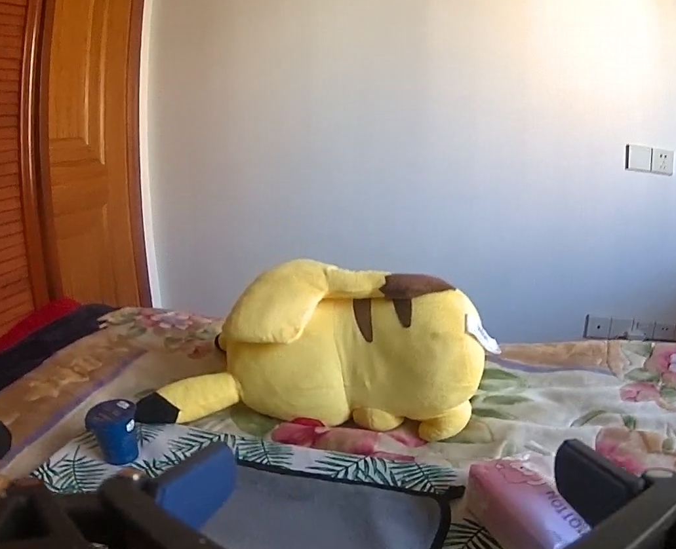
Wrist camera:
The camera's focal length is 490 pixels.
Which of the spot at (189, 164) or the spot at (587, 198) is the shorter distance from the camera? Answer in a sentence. Between the spot at (189, 164) and the spot at (587, 198), the one closer to the camera is the spot at (587, 198).
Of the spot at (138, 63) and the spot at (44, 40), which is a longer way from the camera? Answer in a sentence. Of the pair the spot at (138, 63) and the spot at (44, 40), the one farther out is the spot at (138, 63).
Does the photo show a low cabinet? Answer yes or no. no
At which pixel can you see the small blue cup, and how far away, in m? (115, 426), 0.5 m
